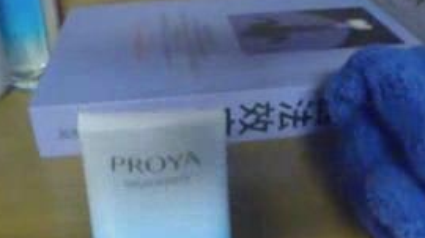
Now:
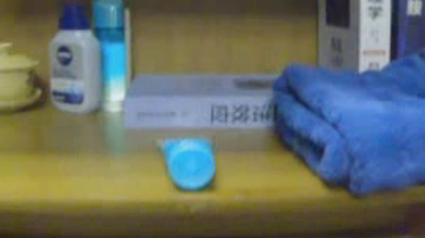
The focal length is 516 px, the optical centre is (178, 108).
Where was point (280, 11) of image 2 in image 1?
out of view
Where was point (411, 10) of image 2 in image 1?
out of view
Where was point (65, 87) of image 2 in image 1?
out of view
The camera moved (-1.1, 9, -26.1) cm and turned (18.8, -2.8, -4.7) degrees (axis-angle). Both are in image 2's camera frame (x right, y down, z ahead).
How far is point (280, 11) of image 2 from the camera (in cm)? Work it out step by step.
Match in image 1: out of view, so can't triangulate
Depth by eye ≈ 65.9 cm
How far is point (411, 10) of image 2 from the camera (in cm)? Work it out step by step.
Match in image 1: out of view, so can't triangulate
Depth by eye ≈ 47.5 cm
